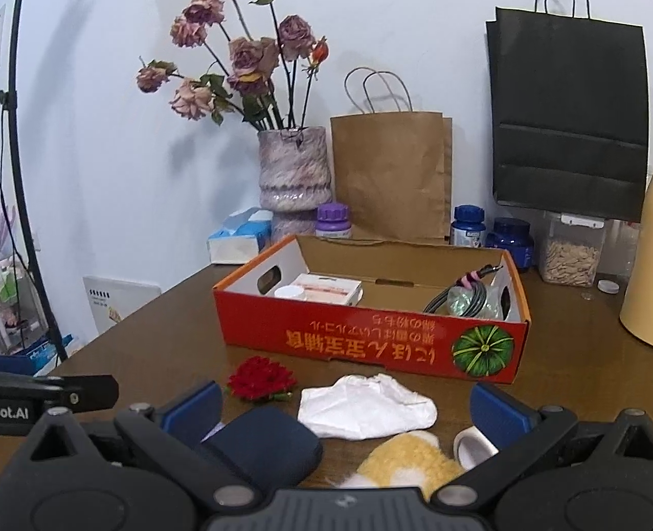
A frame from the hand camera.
Out of pixel (132, 237) and pixel (330, 372), which is closer in? Tell me briefly.
Pixel (330, 372), I think.
From this vantage point, how far off is pixel (591, 138), in m? Round it. Answer in a sentence.
It's about 0.45 m away.
What's the camera's distance to pixel (83, 269), in m? Round it. Answer in a sentence.
I'd say 1.16 m.
Tell me how far into the scene pixel (85, 337) sits, measured from the camera. (in m) Round it. Answer in a sentence.
It's 1.32 m away.
